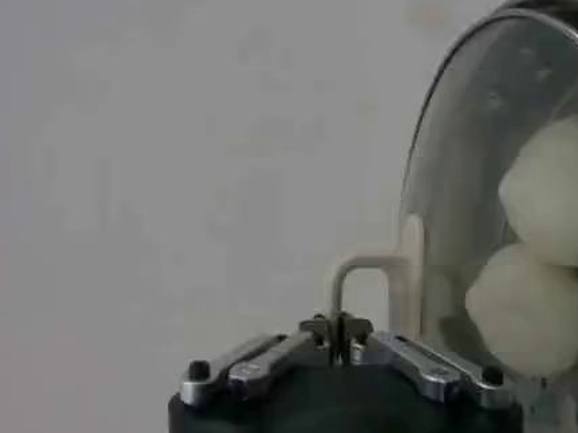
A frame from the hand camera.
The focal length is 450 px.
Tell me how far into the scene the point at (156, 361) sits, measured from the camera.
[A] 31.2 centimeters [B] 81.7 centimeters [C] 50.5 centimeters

C

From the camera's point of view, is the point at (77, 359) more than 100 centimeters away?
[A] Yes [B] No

B

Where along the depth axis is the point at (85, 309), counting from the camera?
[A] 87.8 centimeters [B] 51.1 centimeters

B

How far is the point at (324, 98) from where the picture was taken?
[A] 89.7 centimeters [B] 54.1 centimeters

B

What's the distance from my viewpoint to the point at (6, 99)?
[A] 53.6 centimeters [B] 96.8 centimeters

A

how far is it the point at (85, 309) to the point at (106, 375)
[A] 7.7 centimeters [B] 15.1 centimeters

A

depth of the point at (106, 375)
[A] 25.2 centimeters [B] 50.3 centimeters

B

